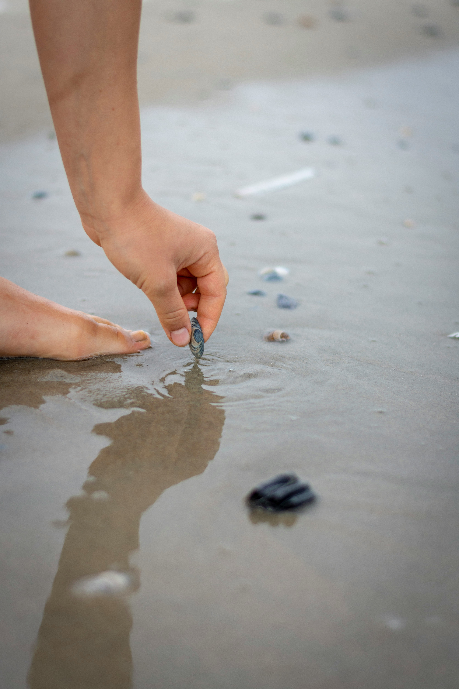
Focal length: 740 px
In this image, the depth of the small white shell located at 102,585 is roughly 50.5 cm.
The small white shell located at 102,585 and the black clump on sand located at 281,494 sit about 14.6 cm from each other.
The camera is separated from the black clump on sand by 55.9 cm.
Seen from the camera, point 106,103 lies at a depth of 58.6 cm.
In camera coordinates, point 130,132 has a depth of 60.8 cm.
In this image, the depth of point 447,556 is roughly 53.2 cm.
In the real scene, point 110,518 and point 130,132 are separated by 30.8 cm, point to point.
